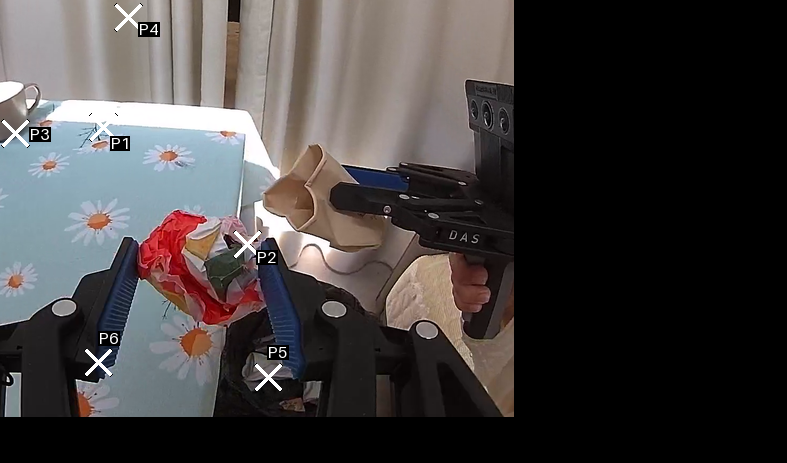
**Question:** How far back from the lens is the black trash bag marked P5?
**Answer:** 56.5cm.

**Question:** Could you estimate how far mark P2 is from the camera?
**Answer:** 11.8cm.

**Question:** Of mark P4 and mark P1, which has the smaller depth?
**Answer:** Mark P1.

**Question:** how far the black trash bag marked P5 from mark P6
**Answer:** 57.8cm.

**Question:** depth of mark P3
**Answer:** 38.9cm.

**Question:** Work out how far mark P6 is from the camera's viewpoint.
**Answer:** 6.5cm.

